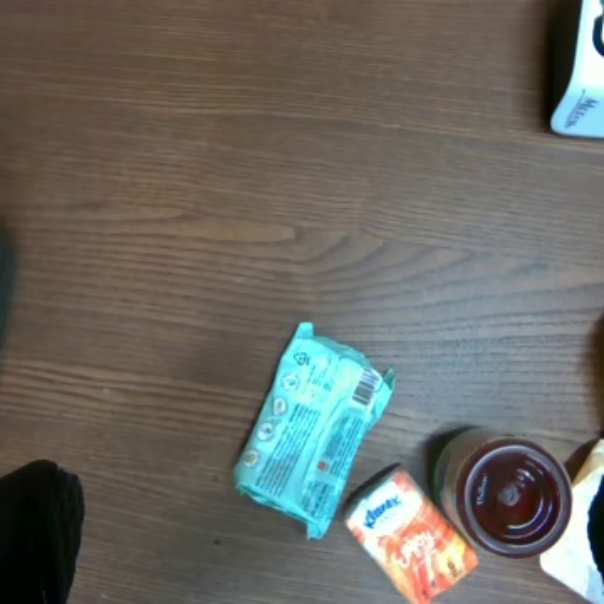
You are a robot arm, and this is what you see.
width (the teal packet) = 2.7 inches
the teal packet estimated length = 4.5 inches
